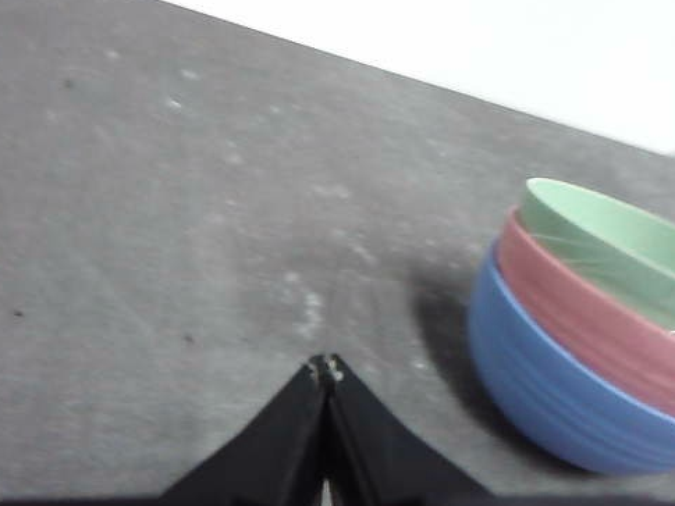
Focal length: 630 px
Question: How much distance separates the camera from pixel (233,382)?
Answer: 28.9 cm

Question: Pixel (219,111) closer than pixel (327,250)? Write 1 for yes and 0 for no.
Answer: 0

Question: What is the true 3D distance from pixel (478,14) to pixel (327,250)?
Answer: 53.5 cm

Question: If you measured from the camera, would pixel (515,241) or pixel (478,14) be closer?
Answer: pixel (515,241)

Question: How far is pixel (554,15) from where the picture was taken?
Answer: 83.9 cm

